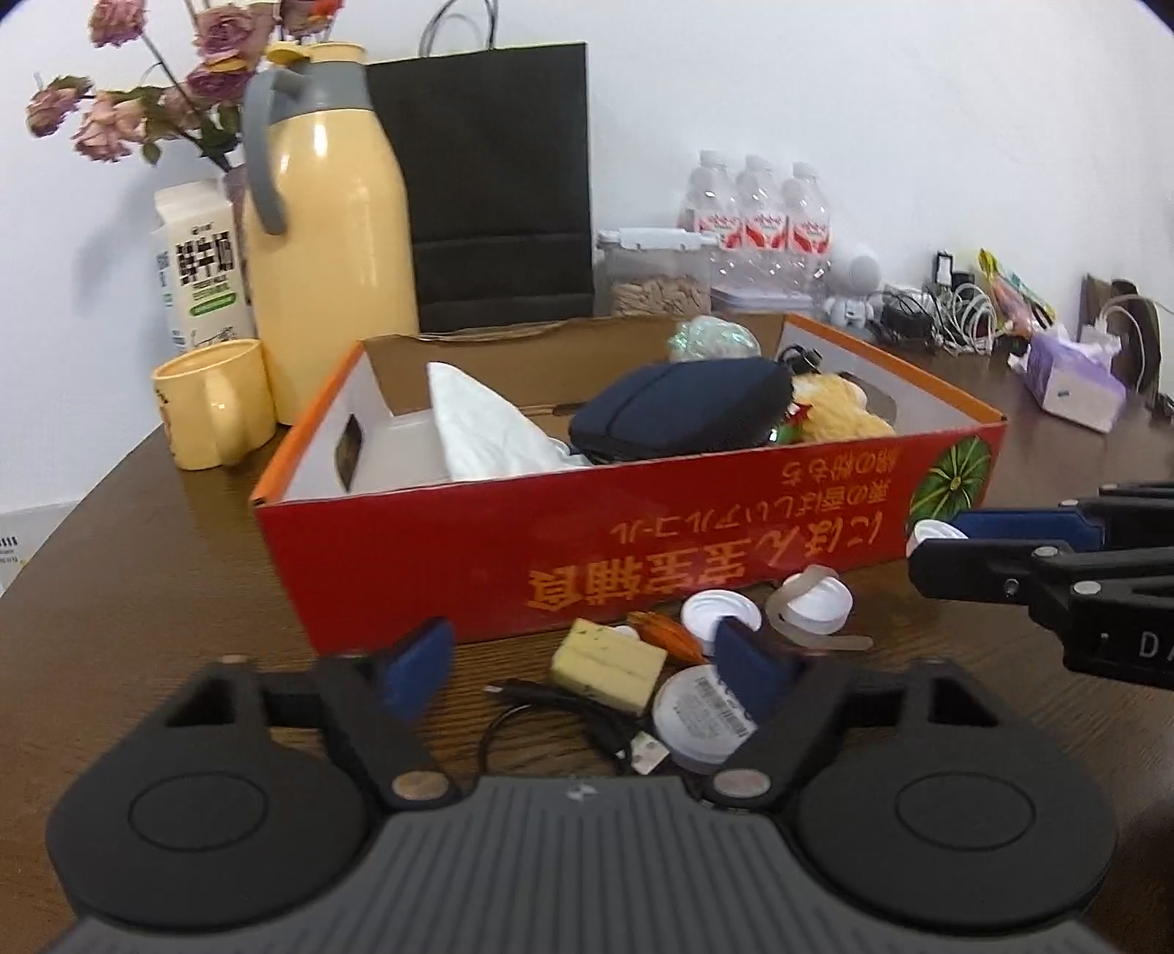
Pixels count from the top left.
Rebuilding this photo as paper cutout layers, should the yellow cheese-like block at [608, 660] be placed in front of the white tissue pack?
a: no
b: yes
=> b
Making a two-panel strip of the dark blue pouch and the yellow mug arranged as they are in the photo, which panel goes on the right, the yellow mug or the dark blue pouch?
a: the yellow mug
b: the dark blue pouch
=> b
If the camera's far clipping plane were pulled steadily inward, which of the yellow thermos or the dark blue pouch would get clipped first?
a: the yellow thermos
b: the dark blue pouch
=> a
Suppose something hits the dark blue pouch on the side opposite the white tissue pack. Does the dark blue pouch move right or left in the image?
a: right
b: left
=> b
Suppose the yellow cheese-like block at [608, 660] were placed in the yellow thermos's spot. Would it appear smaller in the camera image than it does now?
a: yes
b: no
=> a
